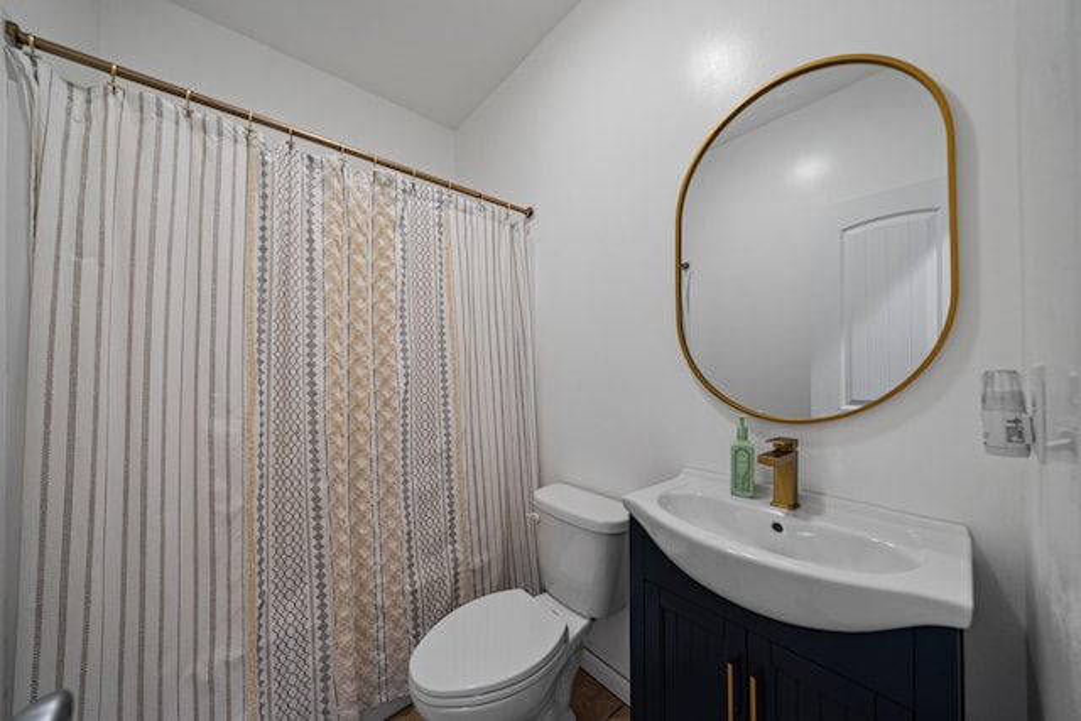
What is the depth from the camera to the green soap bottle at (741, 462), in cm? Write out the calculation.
Edge pixels: (742, 416), (742, 497)
Actual span across the line of sight ≈ 20.5 cm
Apparent span = 497 - 416 = 81 px
Focal length ≈ 400 px
Depth = focal length × actual span / apparent span = 400 × 20.5 / 81 = 101.2 cm
